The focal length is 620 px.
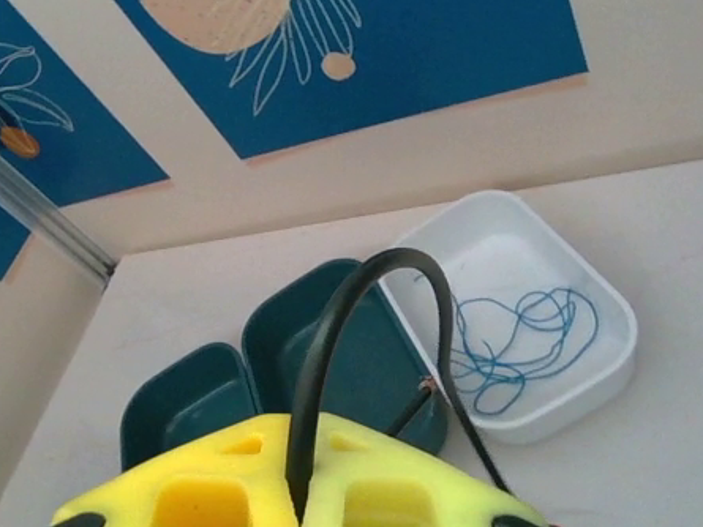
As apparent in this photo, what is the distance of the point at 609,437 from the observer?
52.7 cm

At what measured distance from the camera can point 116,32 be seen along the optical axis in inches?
25.65

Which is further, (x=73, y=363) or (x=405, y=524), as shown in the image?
(x=73, y=363)

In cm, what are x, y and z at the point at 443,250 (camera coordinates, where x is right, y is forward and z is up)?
(9.8, 68.7, 1.5)

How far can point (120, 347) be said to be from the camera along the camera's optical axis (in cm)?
87.7

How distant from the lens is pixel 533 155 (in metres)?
0.70

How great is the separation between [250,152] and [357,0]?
261 millimetres

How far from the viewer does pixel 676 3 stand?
53.3 centimetres

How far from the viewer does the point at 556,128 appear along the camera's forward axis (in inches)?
26.03

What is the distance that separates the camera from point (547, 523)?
509 mm

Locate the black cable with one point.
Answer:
(324, 336)

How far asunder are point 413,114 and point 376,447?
63.1cm

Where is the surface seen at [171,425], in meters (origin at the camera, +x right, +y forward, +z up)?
(-0.214, 0.731, -0.192)

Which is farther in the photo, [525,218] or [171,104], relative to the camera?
[171,104]

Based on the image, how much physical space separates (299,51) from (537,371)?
391mm

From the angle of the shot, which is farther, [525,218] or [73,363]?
[73,363]

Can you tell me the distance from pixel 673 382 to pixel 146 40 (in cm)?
60.7

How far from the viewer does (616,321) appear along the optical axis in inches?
21.58
